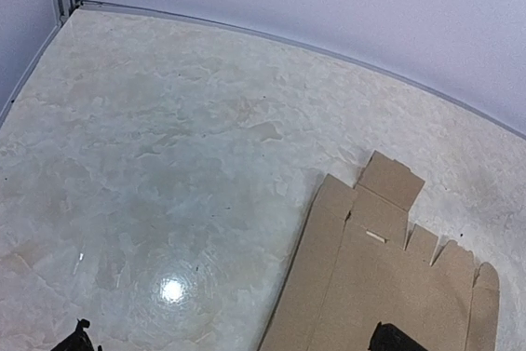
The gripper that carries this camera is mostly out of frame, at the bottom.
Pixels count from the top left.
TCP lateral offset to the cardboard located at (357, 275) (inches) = 5.6 right
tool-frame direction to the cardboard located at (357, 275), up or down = down
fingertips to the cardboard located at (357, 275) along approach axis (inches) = 7.9
